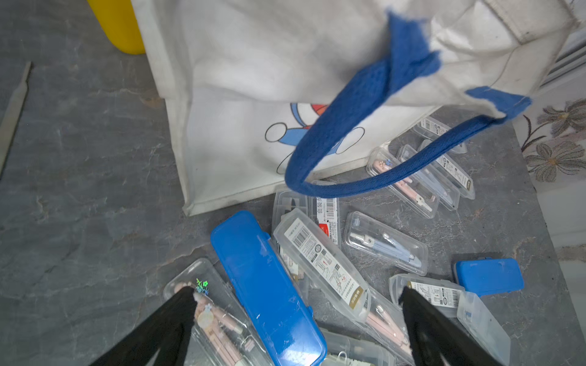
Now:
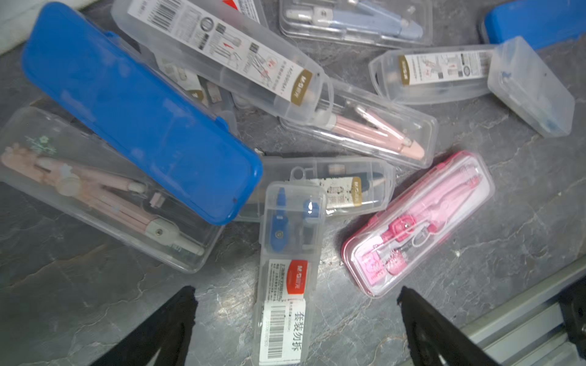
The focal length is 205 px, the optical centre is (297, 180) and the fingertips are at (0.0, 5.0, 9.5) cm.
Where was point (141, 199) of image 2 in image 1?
[241, 342]
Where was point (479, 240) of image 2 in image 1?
out of view
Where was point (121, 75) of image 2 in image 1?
[267, 265]
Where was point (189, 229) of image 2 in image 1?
out of view
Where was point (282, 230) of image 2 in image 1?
out of view
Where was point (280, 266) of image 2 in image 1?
out of view
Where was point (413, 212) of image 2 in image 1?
out of view
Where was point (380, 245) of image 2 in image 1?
out of view
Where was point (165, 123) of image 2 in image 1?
[281, 303]
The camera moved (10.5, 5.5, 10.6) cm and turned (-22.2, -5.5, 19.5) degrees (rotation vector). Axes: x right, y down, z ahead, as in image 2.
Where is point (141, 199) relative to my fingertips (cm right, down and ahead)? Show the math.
Match in image 1: (241, 342)
Lens distortion: small
Without the rotation = (241, 342) rotated by (22.2, 5.5, -19.5) degrees = (304, 243)
Disparity in x = 304 - 141 = 163 px
Pixels from centre = 304 - 297 = 7 px
Depth = (focal length * move right - pixels from centre * move ahead) / disparity = (205 * 10.5 - 7 * 10.6) / 163 = (2152.5 - 74.2) / 163 = 2078.3 / 163 = 12.8 cm
Right of the camera = (x - centre x) * depth / focal length = (141 - 297) * 12.8 / 205 = -9.7 cm
Down from the camera = (y - centre y) * depth / focal length = (199 - 180) * 12.8 / 205 = 1.2 cm
Offset = (right, down, depth) - fingertips = (-9.7, 1.2, 12.8) - (0.0, 5.0, 9.5) = (-9.7, -3.8, 3.3) cm
If I closed now, would that point be between the fingertips? no
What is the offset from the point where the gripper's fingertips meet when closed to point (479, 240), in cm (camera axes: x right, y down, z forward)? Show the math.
Match in image 1: out of view, so can't triangulate
Depth ~ 20.5 cm
Right of the camera ~ 18.2 cm
Down from the camera ~ 5.6 cm
Offset = (right, down, depth) - fingertips = (18.2, 5.6, 20.5) - (0.0, 5.0, 9.5) = (18.2, 0.6, 11.0) cm
If I closed now, would that point be between the fingertips? no
